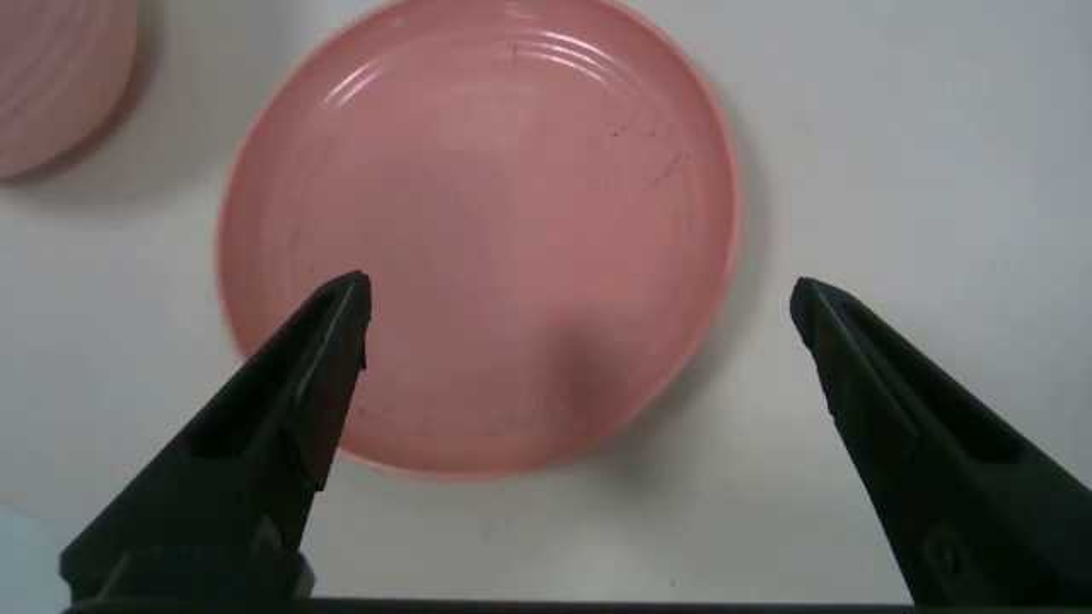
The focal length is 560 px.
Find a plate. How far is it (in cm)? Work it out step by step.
Location: (482, 231)
Endpoints: (217, 238), (737, 238)
Size in pixels = 737 - 217 = 520 px
Actual size ≈ 18.7 cm
Depth = focal length · actual size / size in pixels = 560 · 18.7 / 520 = 20.1 cm
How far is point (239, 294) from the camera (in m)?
0.205
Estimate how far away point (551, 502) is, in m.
0.187
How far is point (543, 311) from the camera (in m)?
0.207
